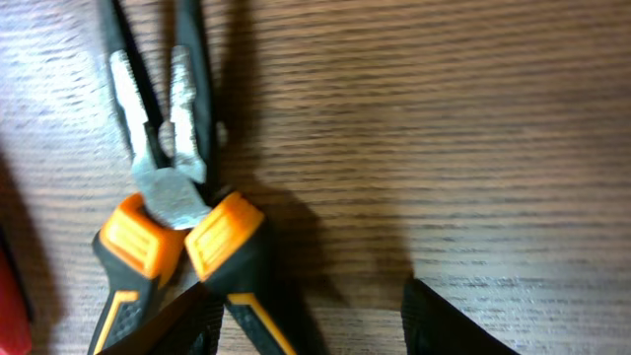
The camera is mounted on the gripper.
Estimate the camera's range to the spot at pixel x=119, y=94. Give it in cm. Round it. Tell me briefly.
Around 8 cm.
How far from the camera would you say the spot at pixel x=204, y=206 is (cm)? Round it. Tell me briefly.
The camera is 8 cm from the spot at pixel x=204, y=206.
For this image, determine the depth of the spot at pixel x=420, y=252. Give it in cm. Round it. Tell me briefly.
The spot at pixel x=420, y=252 sits about 10 cm away.
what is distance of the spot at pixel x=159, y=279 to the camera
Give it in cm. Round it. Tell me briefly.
9 cm or so.
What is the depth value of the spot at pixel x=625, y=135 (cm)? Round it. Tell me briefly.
About 8 cm.
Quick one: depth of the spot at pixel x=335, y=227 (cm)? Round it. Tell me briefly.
About 10 cm from the camera.
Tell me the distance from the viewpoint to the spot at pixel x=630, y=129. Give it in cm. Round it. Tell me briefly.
Roughly 8 cm from the viewpoint.
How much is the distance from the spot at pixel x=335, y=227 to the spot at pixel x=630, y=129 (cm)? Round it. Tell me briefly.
~8 cm
